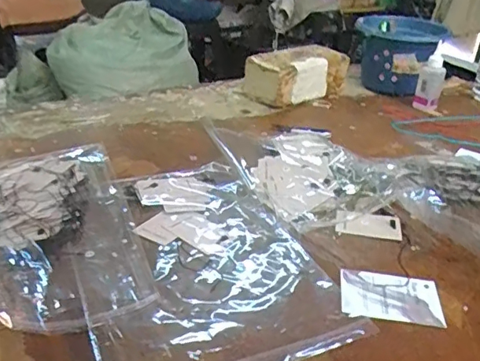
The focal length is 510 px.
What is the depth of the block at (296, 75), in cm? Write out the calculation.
Opposite edges: (243, 84), (349, 64)
Real size ~ 21.7 cm
Size in pixels = sqrt((349 - 243)**2 + (84 - 64)**2) = 108 px
Depth = focal length * real size / size in pixels = 510 * 21.7 / 108 = 102.5 cm
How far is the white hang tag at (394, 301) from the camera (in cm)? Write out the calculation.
Opposite edges: (340, 292), (441, 305)
Real size ~ 10.6 cm
Size in pixels = sqrt((441 - 340)**2 + (305 - 292)**2) = 102 px
Depth = focal length * real size / size in pixels = 510 * 10.6 / 102 = 53.0 cm
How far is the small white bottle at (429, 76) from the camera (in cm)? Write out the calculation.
Opposite edges: (441, 39), (426, 112)
Real size ~ 14.3 cm
Size in pixels = sqrt((441 - 426)**2 + (112 - 39)**2) = 75 px
Depth = focal length * real size / size in pixels = 510 * 14.3 / 75 = 97.2 cm
